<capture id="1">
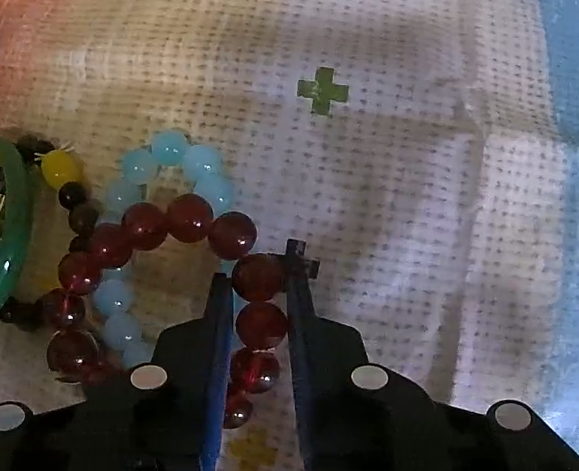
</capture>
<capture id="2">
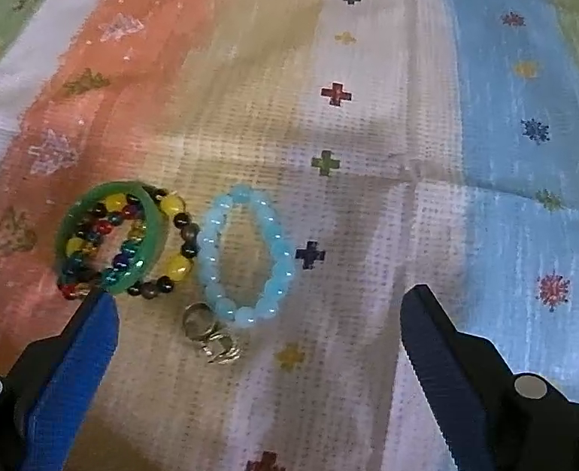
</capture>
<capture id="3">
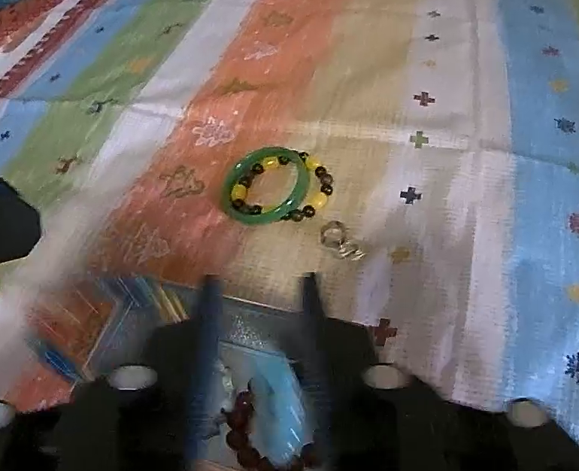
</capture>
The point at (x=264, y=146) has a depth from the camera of 0.387 metres.
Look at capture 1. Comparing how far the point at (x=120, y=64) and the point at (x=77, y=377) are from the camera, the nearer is the point at (x=77, y=377).
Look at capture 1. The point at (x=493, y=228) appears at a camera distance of 0.128 metres.
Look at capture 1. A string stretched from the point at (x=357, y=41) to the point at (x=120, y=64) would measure 0.083 metres.
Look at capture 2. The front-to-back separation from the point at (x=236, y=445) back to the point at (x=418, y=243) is 0.035 metres.
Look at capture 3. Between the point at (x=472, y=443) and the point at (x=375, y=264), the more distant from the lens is the point at (x=375, y=264).
